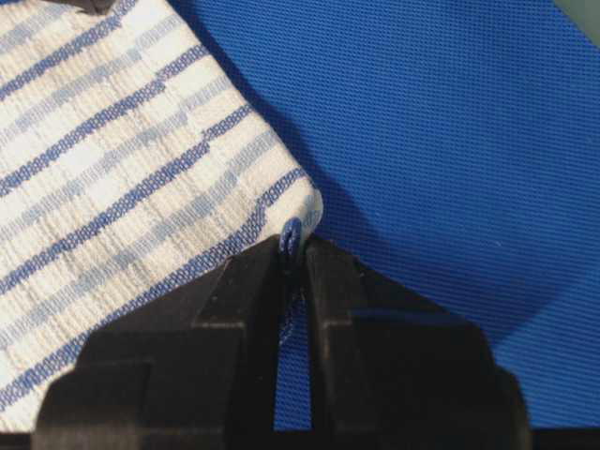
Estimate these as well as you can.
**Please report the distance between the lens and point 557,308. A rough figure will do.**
17 cm

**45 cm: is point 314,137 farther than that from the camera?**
no

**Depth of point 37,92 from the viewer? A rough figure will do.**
18 cm

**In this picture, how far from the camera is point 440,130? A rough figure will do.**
19 cm

